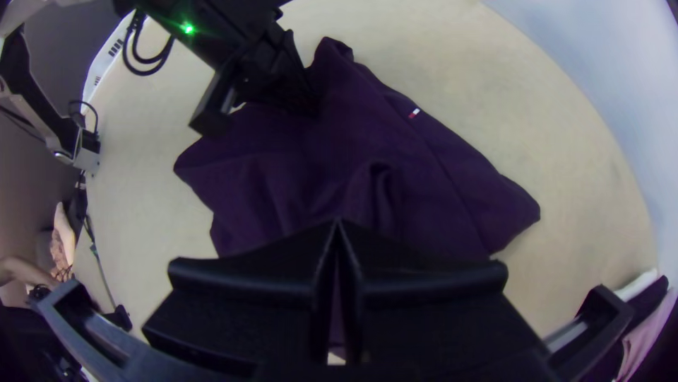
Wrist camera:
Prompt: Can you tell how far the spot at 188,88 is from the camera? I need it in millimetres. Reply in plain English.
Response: The spot at 188,88 sits about 286 millimeters away.

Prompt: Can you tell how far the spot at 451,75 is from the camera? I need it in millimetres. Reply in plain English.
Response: The spot at 451,75 sits about 217 millimeters away.

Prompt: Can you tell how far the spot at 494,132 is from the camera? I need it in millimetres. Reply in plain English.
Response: The spot at 494,132 sits about 195 millimeters away.

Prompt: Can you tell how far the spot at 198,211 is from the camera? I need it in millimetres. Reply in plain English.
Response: The spot at 198,211 sits about 233 millimeters away.

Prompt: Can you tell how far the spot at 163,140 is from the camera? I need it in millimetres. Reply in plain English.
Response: The spot at 163,140 sits about 273 millimeters away.

